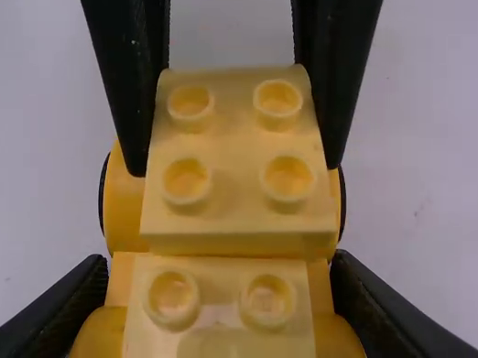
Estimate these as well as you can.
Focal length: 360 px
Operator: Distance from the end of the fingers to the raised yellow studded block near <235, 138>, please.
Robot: approximately 4.5 cm
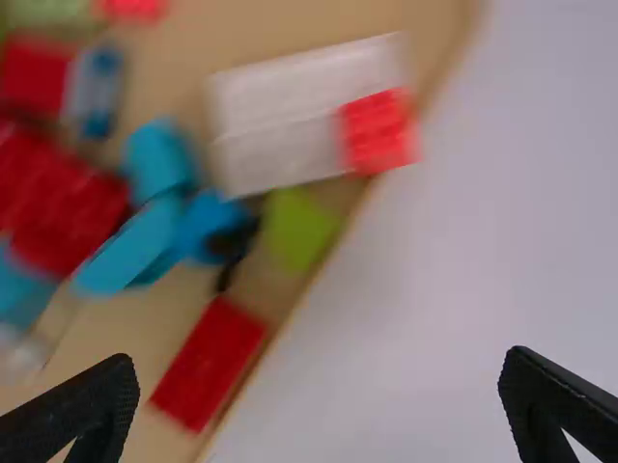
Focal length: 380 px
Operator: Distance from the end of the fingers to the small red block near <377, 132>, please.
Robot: approximately 12.0 cm
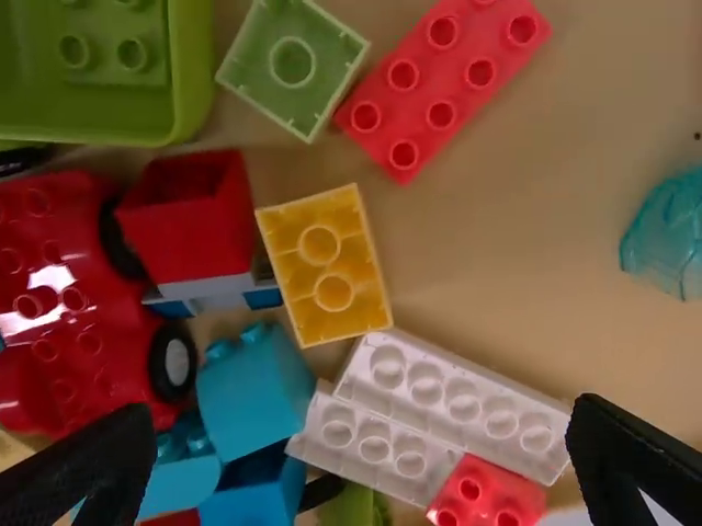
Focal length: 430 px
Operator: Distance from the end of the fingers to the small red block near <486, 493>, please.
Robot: approximately 9.5 cm
